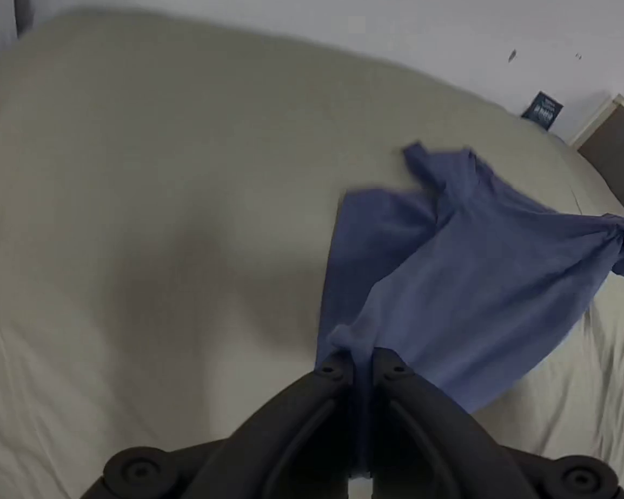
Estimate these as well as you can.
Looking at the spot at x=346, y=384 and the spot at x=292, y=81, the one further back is the spot at x=292, y=81.
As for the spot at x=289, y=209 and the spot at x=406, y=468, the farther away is the spot at x=289, y=209.
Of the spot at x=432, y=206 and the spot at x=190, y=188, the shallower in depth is the spot at x=190, y=188.
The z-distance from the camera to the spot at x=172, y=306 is 0.256 metres.
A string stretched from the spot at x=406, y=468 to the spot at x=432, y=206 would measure 0.380 metres.
